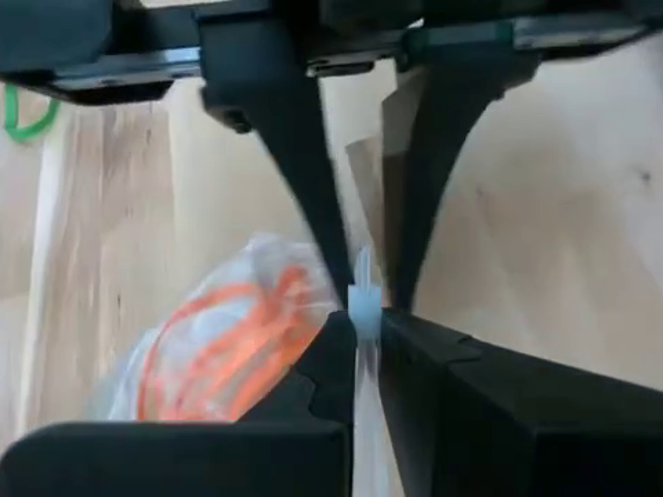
| farther item, the point at column 50, row 249 vs the point at column 292, row 282 | the point at column 50, row 249 |
| measured distance the point at column 536, row 218 to the point at column 339, row 101 | 0.107 metres |
| 3D dist the point at column 383, row 354 to the point at column 50, row 249 | 0.222 metres |
| the point at column 636, row 53 z-depth | 0.187 metres |
| true distance the point at column 292, row 282 to the point at column 636, row 53 | 0.170 metres |
| shallower of the point at column 518, row 53 and the point at column 383, row 354 | the point at column 383, row 354 |
| deeper of the point at column 339, row 101 and the point at column 536, row 218 | the point at column 339, row 101 |
